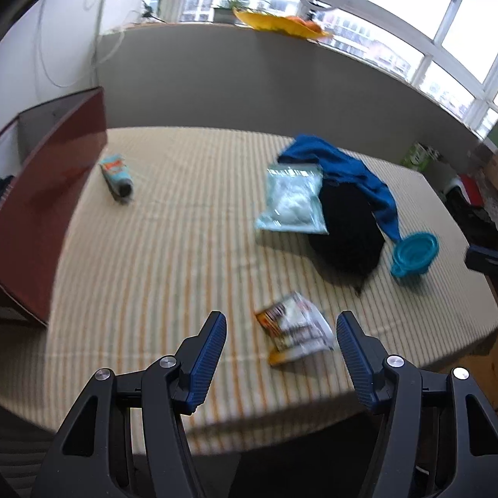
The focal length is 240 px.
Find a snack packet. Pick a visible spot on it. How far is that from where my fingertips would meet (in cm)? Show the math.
Where the fingertips would meet: pixel (281, 317), depth ≈ 13.1 cm
Snack packet: pixel (295, 325), depth ≈ 17.4 cm
Ahead = object depth - fingertip depth = 17.4 - 13.1 = 4.3 cm
Right of the fingertips ≈ 1.1 cm
Down from the fingertips ≈ 1.8 cm
Straight-line distance = √(ahead² + right² + down²) = √(4.3² + 1.1² + 1.8²) = 4.8 cm
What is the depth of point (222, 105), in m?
0.57
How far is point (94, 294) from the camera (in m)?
0.15
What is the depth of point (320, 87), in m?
0.56
